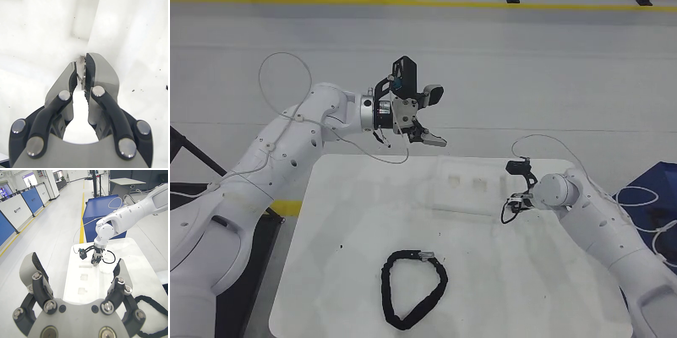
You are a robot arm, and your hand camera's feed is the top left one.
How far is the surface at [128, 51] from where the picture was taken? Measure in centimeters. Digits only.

12.1

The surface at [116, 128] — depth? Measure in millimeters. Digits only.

71

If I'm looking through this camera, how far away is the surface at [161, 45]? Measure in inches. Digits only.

5.3

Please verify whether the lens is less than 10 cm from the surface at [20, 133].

Yes

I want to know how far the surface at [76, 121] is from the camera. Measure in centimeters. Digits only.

24.4

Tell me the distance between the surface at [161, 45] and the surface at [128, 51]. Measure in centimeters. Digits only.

4.9

